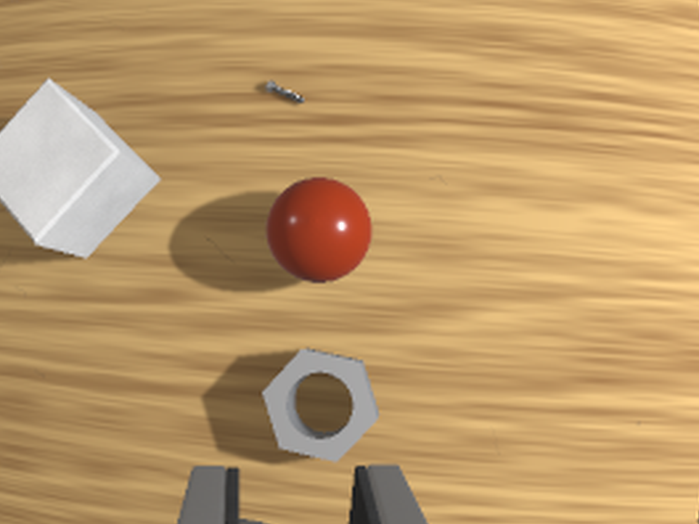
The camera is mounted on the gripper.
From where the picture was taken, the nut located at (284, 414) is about 25.1 centimetres away.
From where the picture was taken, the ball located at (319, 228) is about 23.9 centimetres away.
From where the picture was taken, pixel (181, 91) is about 29.1 centimetres away.
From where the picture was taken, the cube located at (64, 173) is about 24.0 centimetres away.
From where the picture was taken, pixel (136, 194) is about 27.8 centimetres away.
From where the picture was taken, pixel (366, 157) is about 28.1 centimetres away.
